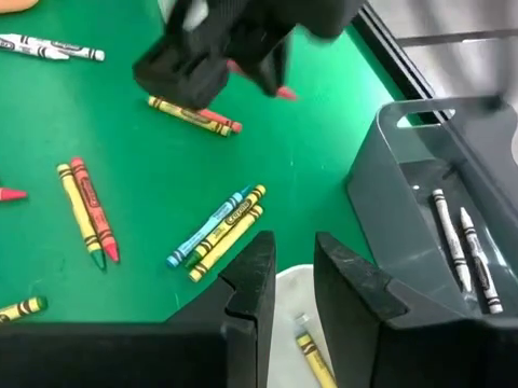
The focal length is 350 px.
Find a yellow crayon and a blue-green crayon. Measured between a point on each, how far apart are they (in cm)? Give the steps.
Yellow crayon: at (210, 259), depth ~ 25.6 cm
Blue-green crayon: at (175, 259), depth ~ 25.1 cm
Difference across the image ~ 2.5 cm
Depth difference = 25.6 - 25.1 = 0.5 cm
Total distance = sqrt(difference across the image**2 + depth difference**2) = sqrt(2.5**2 + 0.5**2) = 2.5 cm
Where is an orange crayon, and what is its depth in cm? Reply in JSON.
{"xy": [98, 217], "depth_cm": 25.6}
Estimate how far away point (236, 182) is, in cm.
29.9
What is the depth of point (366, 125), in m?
0.362
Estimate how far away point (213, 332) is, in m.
0.035
